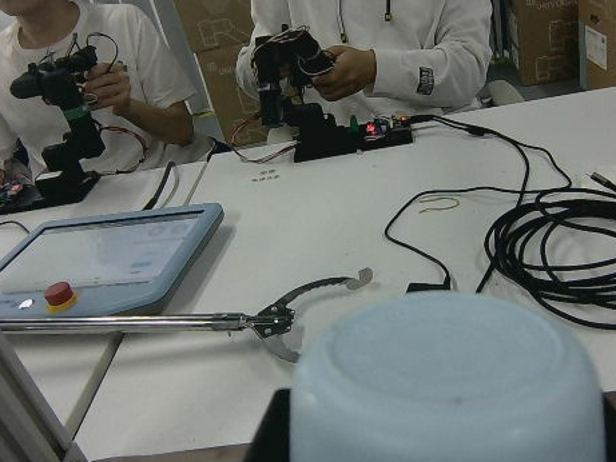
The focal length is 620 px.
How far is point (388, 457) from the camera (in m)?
0.102
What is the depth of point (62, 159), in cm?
103.9
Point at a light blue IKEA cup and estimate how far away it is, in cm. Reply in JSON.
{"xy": [438, 402], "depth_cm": 10.7}
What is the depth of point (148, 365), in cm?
65.6
